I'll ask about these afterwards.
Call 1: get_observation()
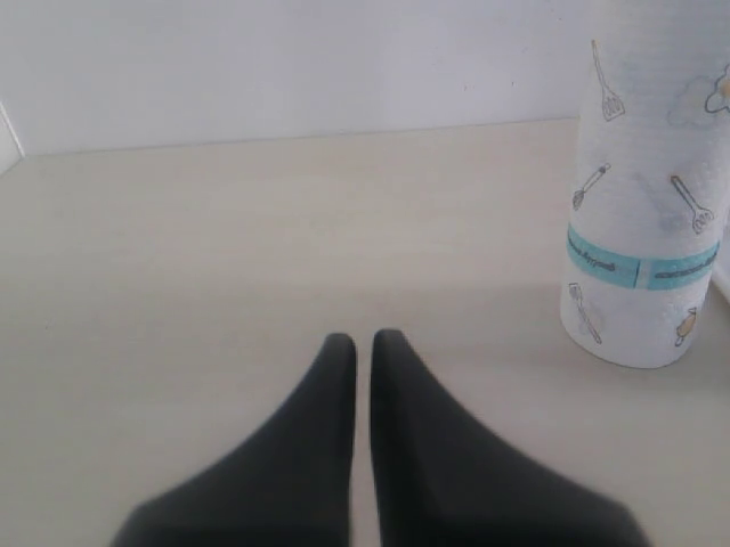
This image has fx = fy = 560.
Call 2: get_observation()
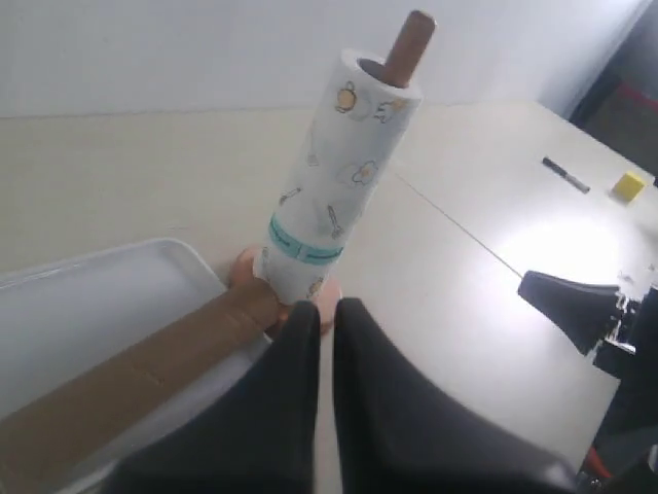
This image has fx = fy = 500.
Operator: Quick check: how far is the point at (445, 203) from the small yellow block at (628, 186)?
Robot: Around 77.1 cm.
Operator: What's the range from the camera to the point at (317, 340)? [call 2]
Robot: Around 9.4 cm.
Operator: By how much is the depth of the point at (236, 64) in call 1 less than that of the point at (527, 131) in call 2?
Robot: 91.7 cm.
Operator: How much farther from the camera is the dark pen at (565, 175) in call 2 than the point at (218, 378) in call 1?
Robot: 96.6 cm.
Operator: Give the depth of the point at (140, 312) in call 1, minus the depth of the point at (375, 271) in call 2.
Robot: -24.2 cm.
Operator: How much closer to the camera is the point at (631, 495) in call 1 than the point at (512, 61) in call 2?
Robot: 124.1 cm.
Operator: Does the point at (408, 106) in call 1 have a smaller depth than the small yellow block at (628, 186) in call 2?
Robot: Yes.
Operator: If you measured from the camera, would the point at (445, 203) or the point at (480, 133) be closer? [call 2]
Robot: The point at (445, 203).
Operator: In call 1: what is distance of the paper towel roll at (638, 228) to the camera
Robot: Around 29.4 cm.
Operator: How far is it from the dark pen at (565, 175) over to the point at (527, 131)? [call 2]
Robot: Around 26.5 cm.
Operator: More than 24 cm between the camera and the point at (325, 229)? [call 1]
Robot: Yes.
